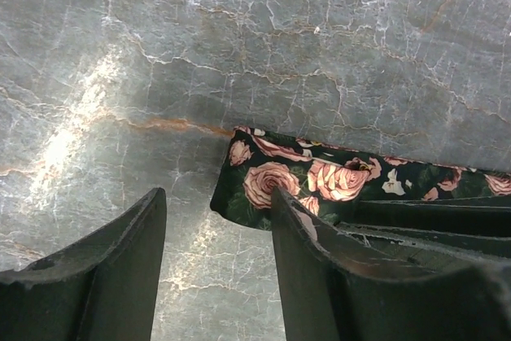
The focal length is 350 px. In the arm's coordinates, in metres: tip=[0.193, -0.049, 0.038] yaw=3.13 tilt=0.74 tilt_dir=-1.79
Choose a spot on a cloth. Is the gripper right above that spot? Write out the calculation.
Cloth: at (334, 176)
Going straight down, the gripper lands at: (214, 191)
Error right in the picture ~ 0.051 m
Error up in the picture ~ 0.008 m
Picture right, in the arm's axes = (cos(yaw), sin(yaw)) = (cos(3.13), sin(3.13)) = (-1.000, 0.012)
Picture up, in the arm's axes = (-sin(yaw), cos(yaw)) = (-0.012, -1.000)
Move = error right * picture right + error up * picture up = 0.051 * (-1.000, 0.012) + 0.008 * (-0.012, -1.000) = (-0.051, -0.007) m
Target = tip + move = (0.193, -0.049) + (-0.051, -0.007) = (0.142, -0.056) m
Length of the move = sqrt((-0.051)**2 + (-0.007)**2) = 0.051 m
Lined up (within 0.02 m)? 0.051 >= 0.02, so no
